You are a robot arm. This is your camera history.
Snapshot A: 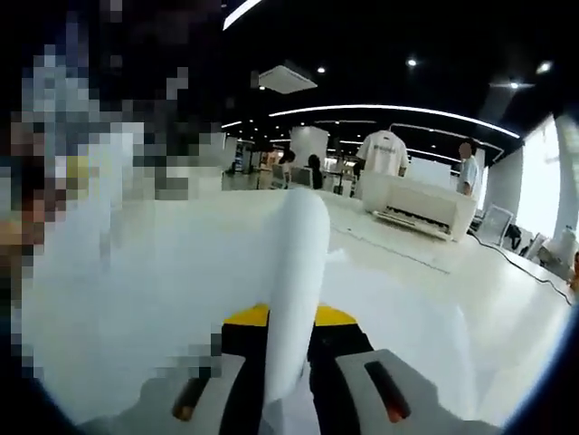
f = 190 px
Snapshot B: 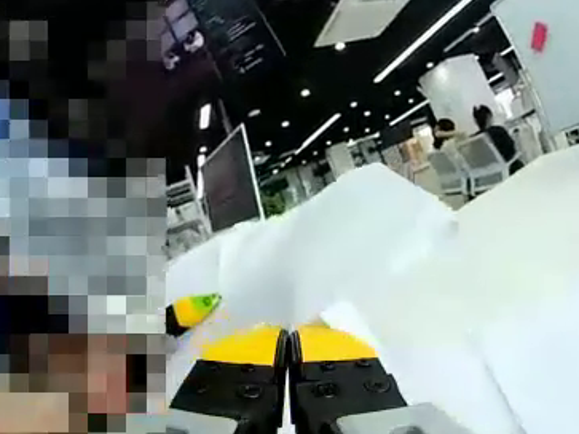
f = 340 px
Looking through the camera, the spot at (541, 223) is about 39.4 cm away.
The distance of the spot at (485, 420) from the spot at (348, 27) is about 363.8 cm.
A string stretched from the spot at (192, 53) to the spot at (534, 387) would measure 93.0 cm.
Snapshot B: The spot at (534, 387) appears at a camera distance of 14.9 cm.
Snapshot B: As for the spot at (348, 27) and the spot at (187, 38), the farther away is the spot at (348, 27).
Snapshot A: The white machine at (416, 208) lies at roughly 53.5 cm from the camera.
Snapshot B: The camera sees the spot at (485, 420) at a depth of 14.9 cm.
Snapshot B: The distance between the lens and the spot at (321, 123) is 467.0 cm.
